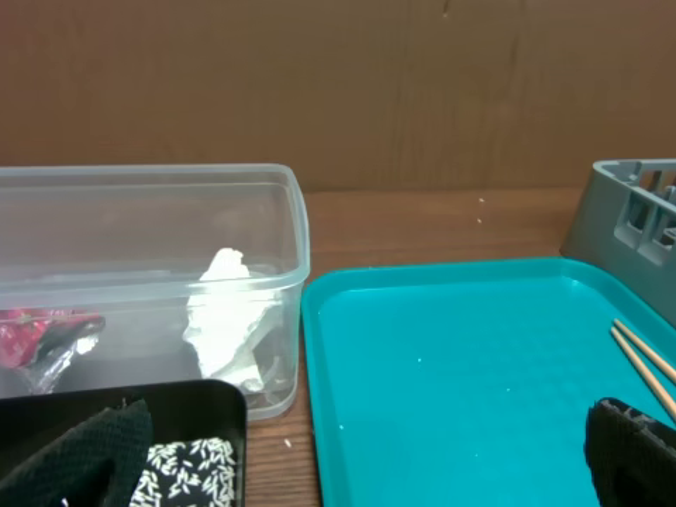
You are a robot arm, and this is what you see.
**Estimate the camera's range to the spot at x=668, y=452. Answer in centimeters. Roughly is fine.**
Roughly 7 centimeters from the viewpoint.

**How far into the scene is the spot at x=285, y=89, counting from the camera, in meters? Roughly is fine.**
It's roughly 0.55 meters from the lens.

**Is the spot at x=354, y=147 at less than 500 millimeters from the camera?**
Nope.

